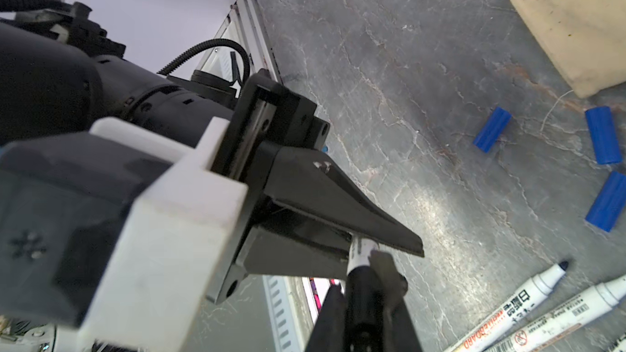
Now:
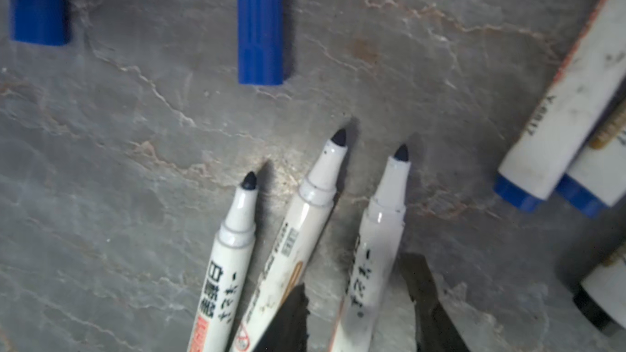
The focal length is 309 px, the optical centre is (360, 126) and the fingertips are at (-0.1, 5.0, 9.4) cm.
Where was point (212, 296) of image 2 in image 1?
[516, 306]
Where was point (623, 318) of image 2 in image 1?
out of view
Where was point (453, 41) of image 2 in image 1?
out of view
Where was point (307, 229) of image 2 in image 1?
[594, 310]
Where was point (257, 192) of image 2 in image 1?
[564, 273]
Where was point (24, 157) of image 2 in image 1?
[433, 182]
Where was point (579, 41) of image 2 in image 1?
out of view
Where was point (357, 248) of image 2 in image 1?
[623, 340]
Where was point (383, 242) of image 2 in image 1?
out of view
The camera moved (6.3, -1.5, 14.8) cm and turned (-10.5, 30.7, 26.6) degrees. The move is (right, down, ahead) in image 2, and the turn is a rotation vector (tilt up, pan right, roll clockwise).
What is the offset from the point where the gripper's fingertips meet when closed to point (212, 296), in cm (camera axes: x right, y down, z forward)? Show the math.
In image 1: (516, 306)
Lens distortion: small
Corrected for the turn = (516, 306) rotated by (10.5, -30.7, -26.6) degrees = (378, 183)
Parallax in x = 378 - 212 = 166 px
Pixels from centre = 378 - 360 = 18 px
Depth = (focal length × move right - pixels from centre × move ahead) / parallax = (309 × 6.3 - 18 × 14.8) / 166 = (1946.7 - 266.4) / 166 = 1680.3 / 166 = 10.1 cm
Right of the camera ≈ -4.8 cm
Down from the camera ≈ 5.2 cm
From the fingertips = (right, down, depth) - fingertips = (-4.8, 5.2, 10.1) - (-0.1, 5.0, 9.4) = (-4.7, 0.2, 0.7) cm
Between the fingers? maybe
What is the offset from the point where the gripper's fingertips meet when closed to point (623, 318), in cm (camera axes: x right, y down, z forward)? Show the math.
In image 1: out of view, so can't triangulate
Depth ≈ 8.5 cm
Right of the camera ≈ 7.2 cm
Down from the camera ≈ 5.0 cm
From the fingertips = (right, down, depth) - fingertips = (7.2, 5.0, 8.5) - (-0.1, 5.0, 9.4) = (7.3, 0.0, -0.9) cm
Between the fingers? no
